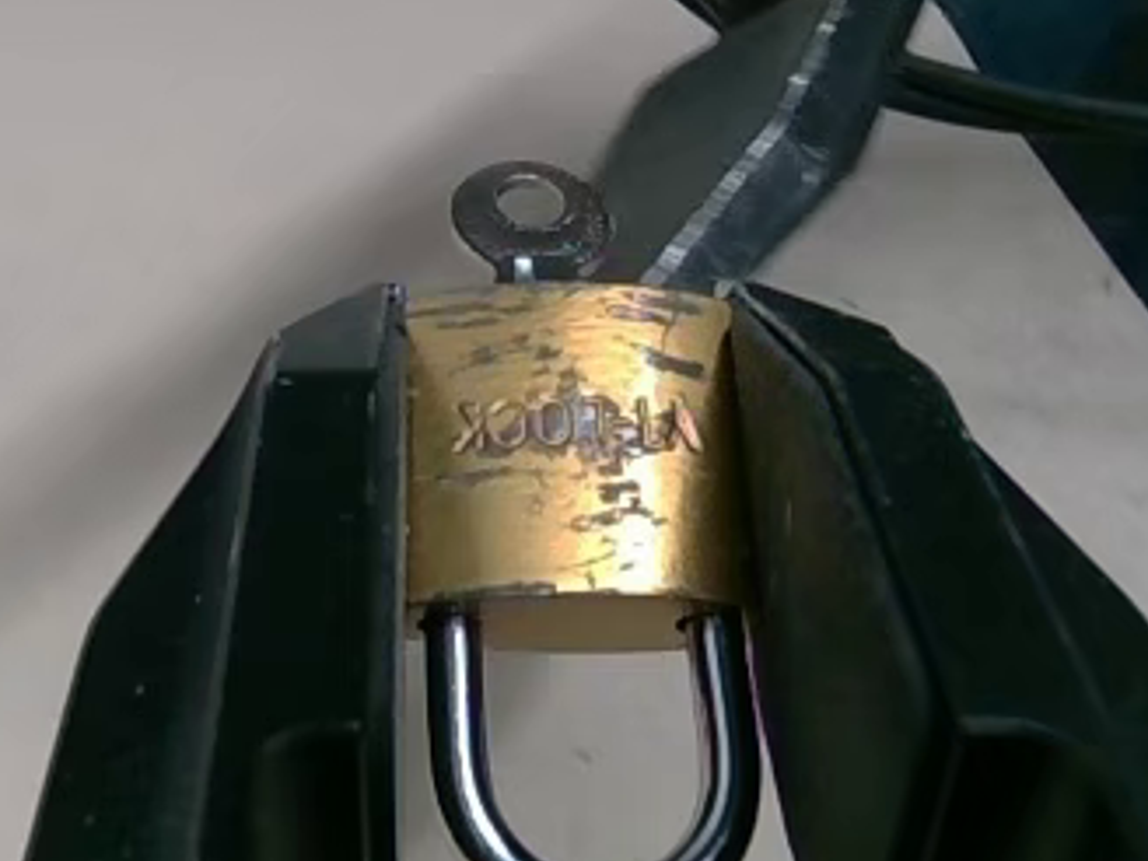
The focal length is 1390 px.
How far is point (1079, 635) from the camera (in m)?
0.064
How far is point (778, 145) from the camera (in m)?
0.113
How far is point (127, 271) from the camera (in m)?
0.300
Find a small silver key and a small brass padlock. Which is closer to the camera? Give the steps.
Small silver key: at (533, 218), depth ≈ 10.9 cm
Small brass padlock: at (575, 495), depth ≈ 8.3 cm
Depths: 8.3 < 10.9
Closer: small brass padlock
